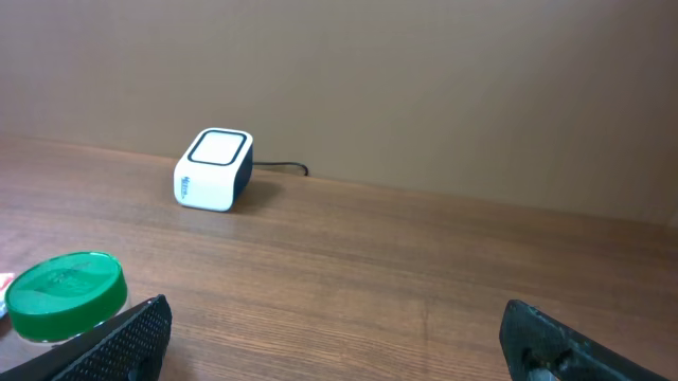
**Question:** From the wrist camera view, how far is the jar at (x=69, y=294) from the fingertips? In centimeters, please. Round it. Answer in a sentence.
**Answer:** The fingertips are 22 cm from the jar at (x=69, y=294).

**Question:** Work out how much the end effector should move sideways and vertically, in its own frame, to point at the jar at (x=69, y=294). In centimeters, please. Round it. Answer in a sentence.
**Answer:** The alignment correction needed for the jar at (x=69, y=294) in the gripper frame is 18 cm to the left and 8 cm down.

